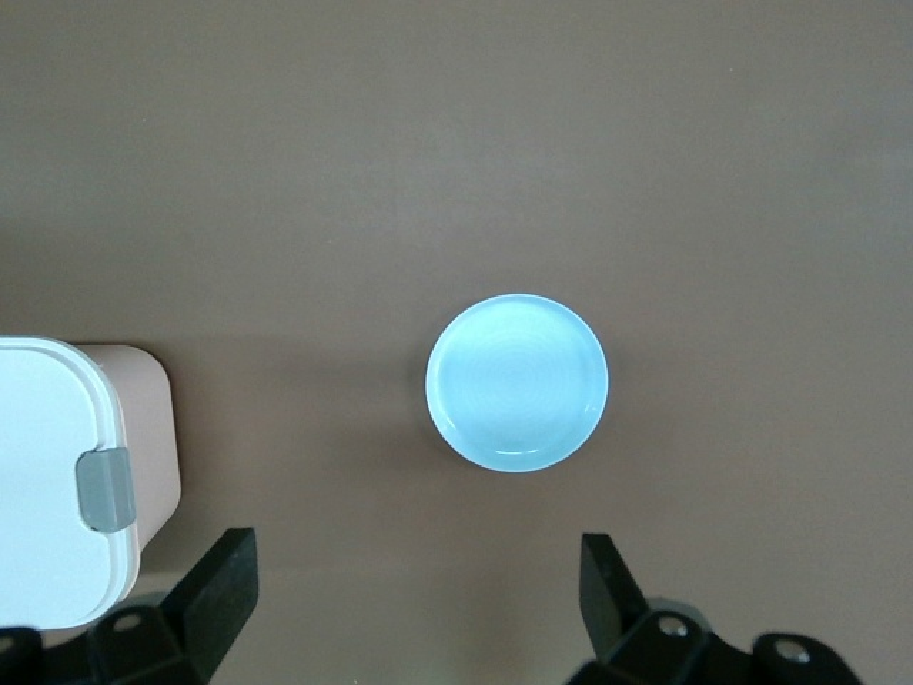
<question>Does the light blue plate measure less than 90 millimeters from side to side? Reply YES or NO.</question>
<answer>NO</answer>
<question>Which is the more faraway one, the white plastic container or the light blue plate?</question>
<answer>the light blue plate</answer>
